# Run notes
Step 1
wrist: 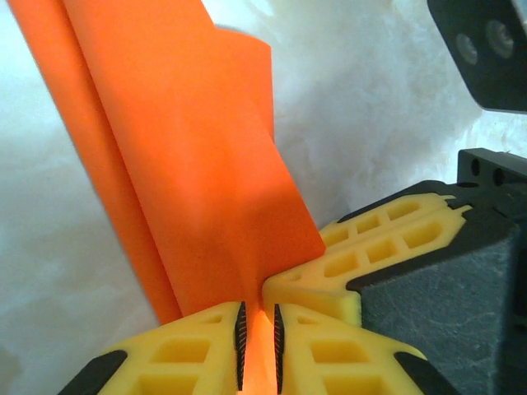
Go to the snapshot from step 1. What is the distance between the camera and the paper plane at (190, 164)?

88 mm

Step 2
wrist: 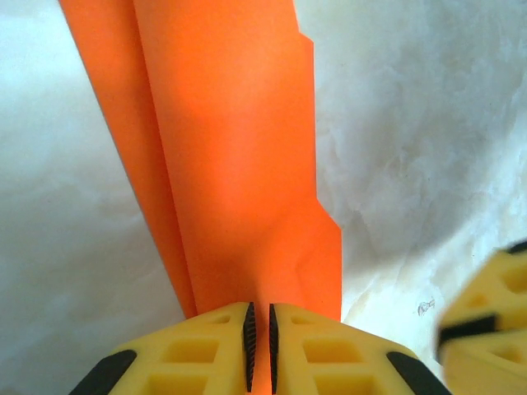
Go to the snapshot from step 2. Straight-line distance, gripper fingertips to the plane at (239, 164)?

45 mm

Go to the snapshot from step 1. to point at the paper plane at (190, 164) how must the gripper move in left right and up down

19 mm left, 42 mm up

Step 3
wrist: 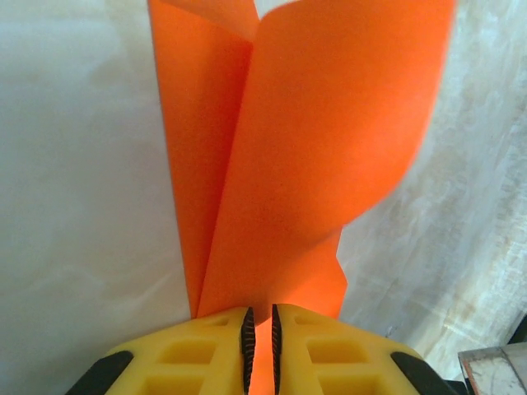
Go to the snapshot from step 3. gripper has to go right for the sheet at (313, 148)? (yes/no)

yes

